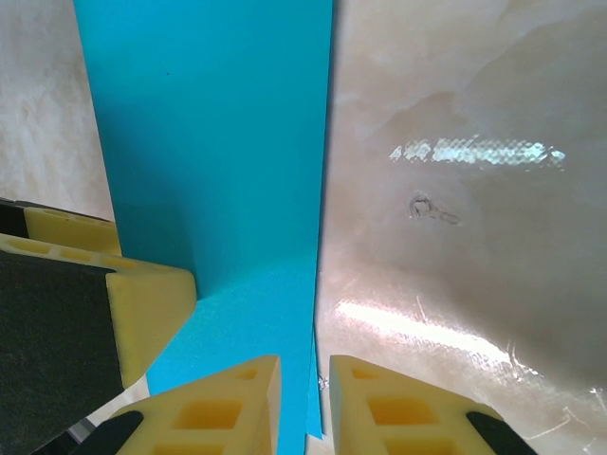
### How much distance separates the camera from the small dark scuff @ (429,207)? (Unit: cm)
10.4

### How much distance separates the camera from the surface at (15,248)? (Unit: cm)
9.9

### How much distance separates the camera from the surface at (316,71)? (Unit: cm)
11.5

